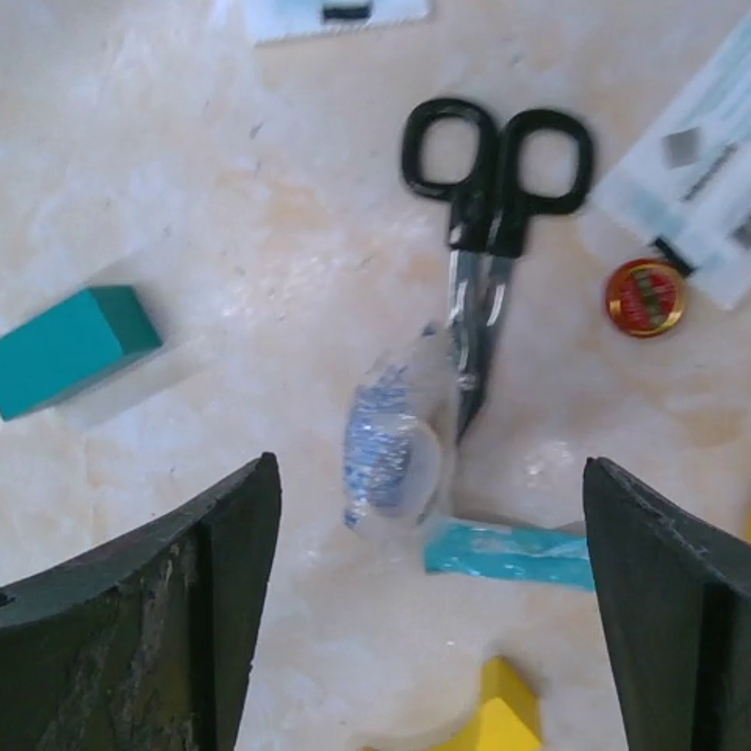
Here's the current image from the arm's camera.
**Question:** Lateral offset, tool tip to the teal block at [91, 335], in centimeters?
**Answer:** 11.0 cm left.

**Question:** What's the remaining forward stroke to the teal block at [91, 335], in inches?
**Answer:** Roughly 2.7 in ahead of the tips.

